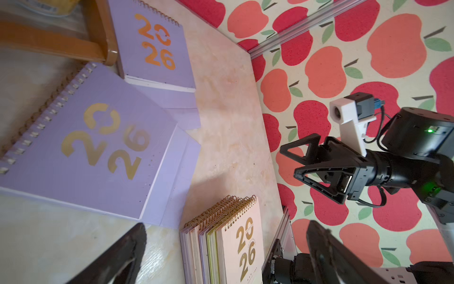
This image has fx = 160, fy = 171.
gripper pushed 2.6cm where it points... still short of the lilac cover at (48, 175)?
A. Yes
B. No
A
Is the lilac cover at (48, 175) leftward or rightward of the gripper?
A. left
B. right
A
